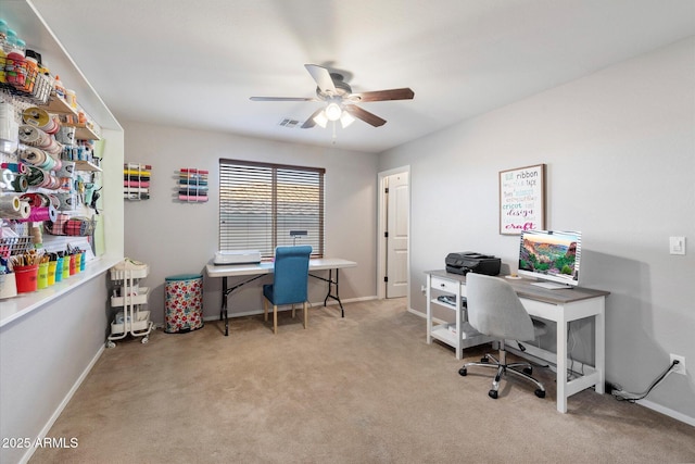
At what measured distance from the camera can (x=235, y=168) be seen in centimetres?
402

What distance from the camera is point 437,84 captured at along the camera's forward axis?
8.37 ft

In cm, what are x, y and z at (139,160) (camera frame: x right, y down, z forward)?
(-239, -82, 351)

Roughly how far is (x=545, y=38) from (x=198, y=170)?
3615 millimetres

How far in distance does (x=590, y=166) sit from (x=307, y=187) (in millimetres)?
3258

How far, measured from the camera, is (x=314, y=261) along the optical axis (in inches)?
167

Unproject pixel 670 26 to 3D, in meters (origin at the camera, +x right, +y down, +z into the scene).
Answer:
(1.91, -1.21, 1.80)

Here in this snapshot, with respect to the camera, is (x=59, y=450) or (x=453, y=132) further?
(x=453, y=132)

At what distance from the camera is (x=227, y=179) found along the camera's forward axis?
3.97 metres

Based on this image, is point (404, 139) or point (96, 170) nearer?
point (96, 170)

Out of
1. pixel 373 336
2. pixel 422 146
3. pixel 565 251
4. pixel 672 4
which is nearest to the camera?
pixel 672 4

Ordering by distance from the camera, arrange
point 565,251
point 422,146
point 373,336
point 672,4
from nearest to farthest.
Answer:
point 672,4 → point 565,251 → point 373,336 → point 422,146

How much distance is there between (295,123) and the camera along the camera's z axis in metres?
3.48

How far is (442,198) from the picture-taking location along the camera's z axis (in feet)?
12.4

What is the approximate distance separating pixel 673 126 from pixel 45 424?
4.24 meters

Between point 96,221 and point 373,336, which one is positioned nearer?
point 96,221

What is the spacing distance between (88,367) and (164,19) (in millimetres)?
2662

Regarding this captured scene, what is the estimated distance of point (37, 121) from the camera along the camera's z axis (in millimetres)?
1688

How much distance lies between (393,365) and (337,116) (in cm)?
215

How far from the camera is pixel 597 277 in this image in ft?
7.67

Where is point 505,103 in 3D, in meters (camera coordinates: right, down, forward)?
(1.52, -1.23, 2.94)

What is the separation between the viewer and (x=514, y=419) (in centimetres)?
193

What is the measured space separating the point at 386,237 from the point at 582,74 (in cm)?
316
